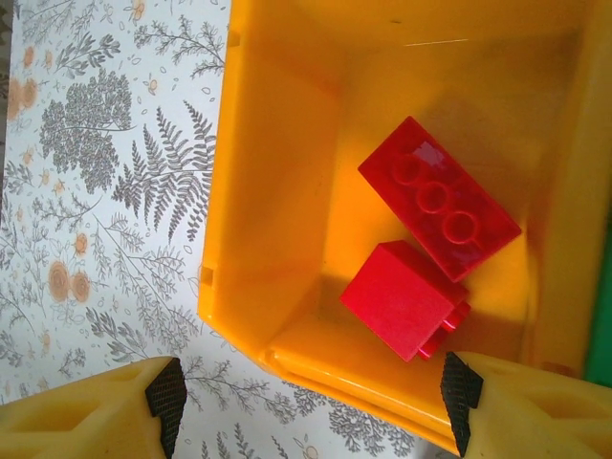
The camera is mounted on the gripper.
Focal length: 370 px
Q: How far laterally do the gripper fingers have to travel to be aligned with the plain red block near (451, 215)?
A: Right: 5.6 centimeters.
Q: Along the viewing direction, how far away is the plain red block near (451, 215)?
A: 14.7 centimeters.
